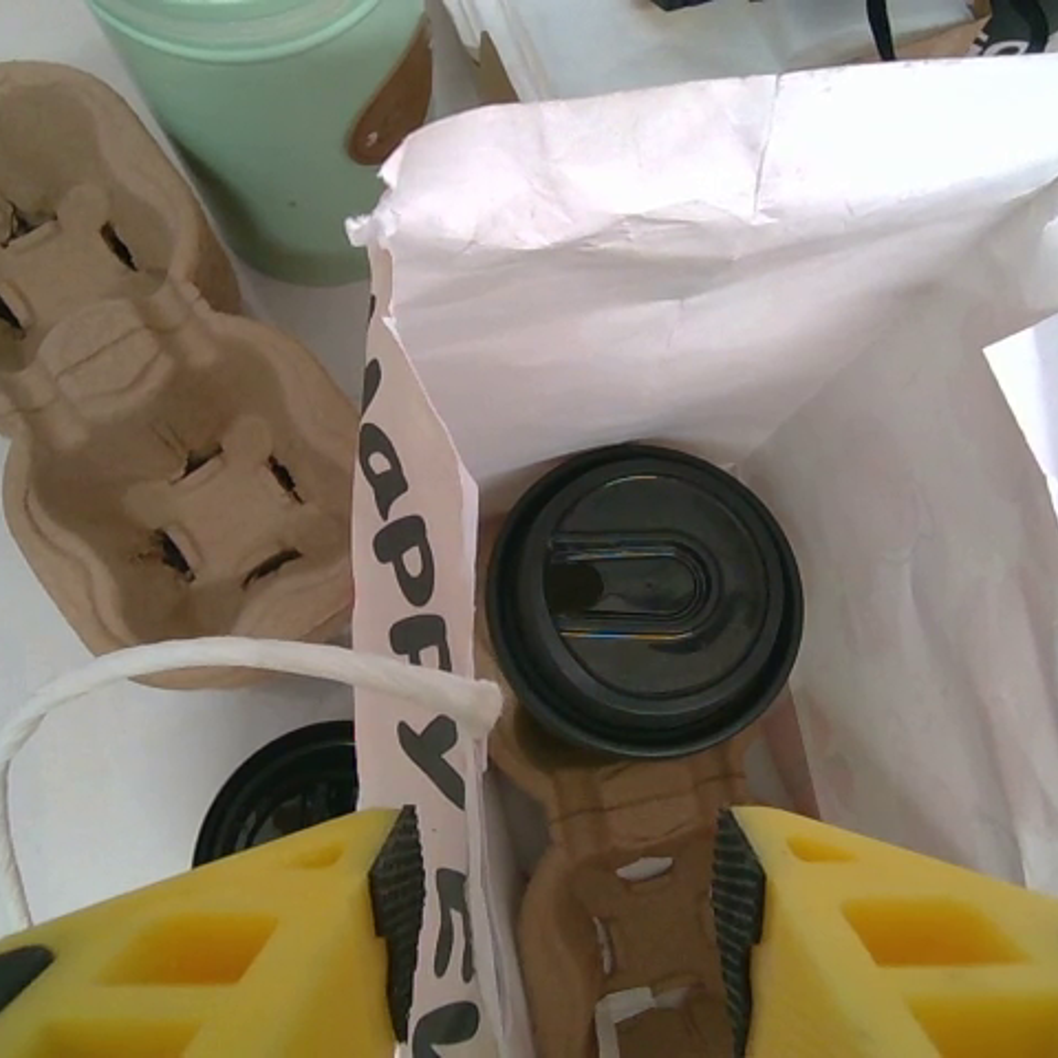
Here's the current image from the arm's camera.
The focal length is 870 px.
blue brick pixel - No blue brick in view
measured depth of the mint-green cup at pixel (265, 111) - 270 millimeters
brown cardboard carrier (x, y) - (618, 882)
